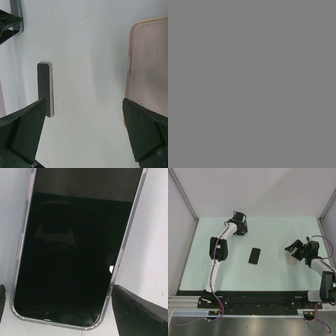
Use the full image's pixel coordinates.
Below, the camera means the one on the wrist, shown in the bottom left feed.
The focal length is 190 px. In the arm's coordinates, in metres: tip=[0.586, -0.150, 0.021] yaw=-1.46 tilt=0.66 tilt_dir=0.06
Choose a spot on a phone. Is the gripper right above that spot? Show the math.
Phone: pixel (72, 250)
Where the gripper would land: (57, 289)
Gap right in the image: about 0.011 m
Gap up in the image: about 0.030 m
Image right, in the arm's axes = (cos(yaw), sin(yaw)) = (cos(-1.46), sin(-1.46)) = (0.111, -0.994)
Image up, in the arm's axes = (-sin(yaw), cos(yaw)) = (0.994, 0.111)
Move = gap right * image right + gap up * image up = 0.011 * (0.111, -0.994) + 0.030 * (0.994, 0.111) = (0.031, -0.008) m
New position = tip + move = (0.586, -0.150) + (0.031, -0.008) = (0.617, -0.158) m
Distance to move = sqrt(0.031^2 + (-0.008)^2) = 0.032 m
Lined up (within 0.02 m)? 0.032 >= 0.02, so no
